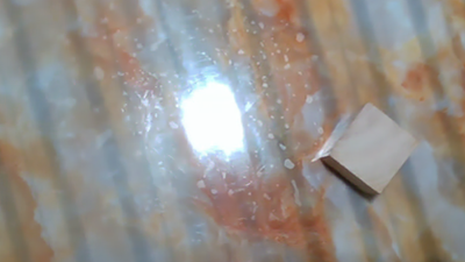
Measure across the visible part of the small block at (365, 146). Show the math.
Actual size ≈ 4.9 cm
Endpoints: (344, 130), (397, 171)
Apparent size = √((397 - 344)² + (171 - 130)²) = 67 px
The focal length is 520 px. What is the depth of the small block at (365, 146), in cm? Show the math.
Depth = focal length × actual size / apparent size = 520 × 4.9 / 67 = 38.0 cm
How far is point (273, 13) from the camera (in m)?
0.433
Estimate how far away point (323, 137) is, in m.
0.433
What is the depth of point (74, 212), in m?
0.424
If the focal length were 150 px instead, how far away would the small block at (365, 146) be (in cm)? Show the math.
Depth = focal length × actual size / apparent size = 150 × 4.9 / 67 = 11.0 cm
